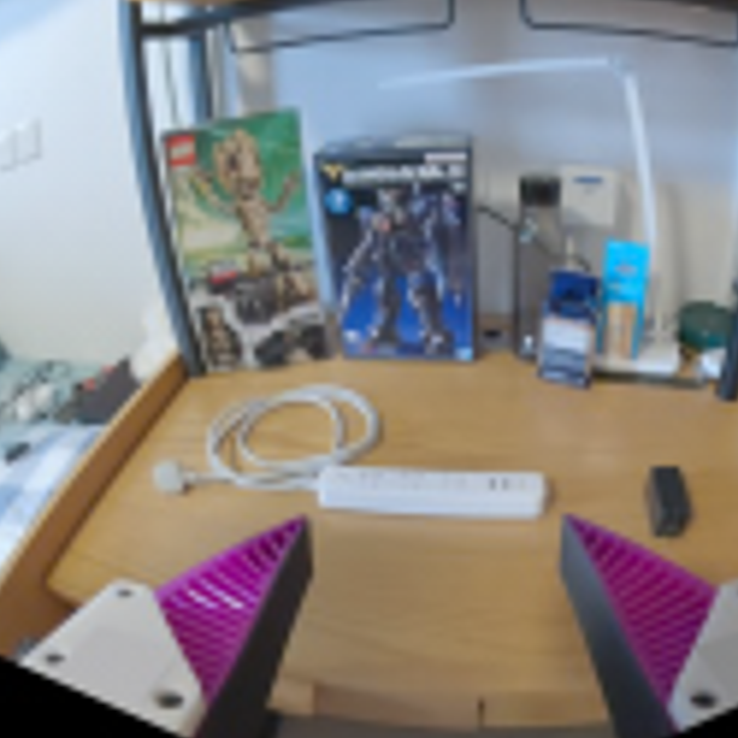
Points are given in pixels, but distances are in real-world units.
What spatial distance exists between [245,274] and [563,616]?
57.6 centimetres

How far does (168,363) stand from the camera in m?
0.746

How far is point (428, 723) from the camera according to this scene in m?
0.376

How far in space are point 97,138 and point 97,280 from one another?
319 millimetres

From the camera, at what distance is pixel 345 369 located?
0.744 m

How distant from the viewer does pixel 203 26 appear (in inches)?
22.39

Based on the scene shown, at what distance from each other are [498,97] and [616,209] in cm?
24.3

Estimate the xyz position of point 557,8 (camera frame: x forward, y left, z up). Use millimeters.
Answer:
(552, -251, 498)

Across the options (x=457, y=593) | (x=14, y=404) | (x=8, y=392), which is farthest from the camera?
(x=8, y=392)

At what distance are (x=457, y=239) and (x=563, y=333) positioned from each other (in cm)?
17.7

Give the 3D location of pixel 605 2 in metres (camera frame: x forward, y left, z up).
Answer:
(0.529, -0.318, 0.509)

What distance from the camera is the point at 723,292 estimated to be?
72.9cm

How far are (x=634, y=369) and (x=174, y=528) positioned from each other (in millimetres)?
603

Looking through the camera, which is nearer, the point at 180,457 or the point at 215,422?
the point at 180,457

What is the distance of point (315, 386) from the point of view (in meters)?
0.706

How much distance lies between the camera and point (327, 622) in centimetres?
40.7

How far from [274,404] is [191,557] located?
259 mm

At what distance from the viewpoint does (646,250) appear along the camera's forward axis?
0.546 metres

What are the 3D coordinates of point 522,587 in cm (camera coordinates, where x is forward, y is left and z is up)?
(40.8, -12.8, -19.3)

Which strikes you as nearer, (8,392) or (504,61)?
(504,61)

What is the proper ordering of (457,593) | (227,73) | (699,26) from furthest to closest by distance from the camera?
(227,73) → (699,26) → (457,593)

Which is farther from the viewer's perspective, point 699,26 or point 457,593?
point 699,26

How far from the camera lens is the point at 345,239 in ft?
2.127
